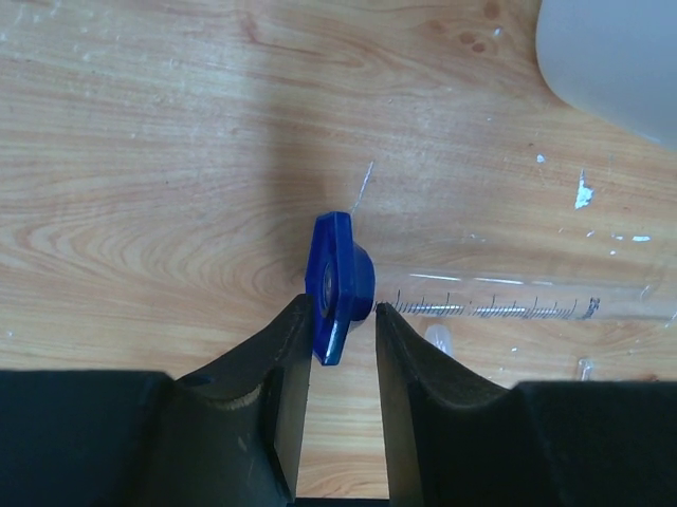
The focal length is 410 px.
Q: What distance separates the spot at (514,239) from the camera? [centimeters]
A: 18.0
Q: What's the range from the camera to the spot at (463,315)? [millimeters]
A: 199
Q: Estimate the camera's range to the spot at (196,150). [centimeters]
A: 14.6
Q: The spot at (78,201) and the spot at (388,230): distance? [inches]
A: 4.7
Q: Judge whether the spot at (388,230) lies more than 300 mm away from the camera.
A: no
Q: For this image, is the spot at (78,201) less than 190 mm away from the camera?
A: yes
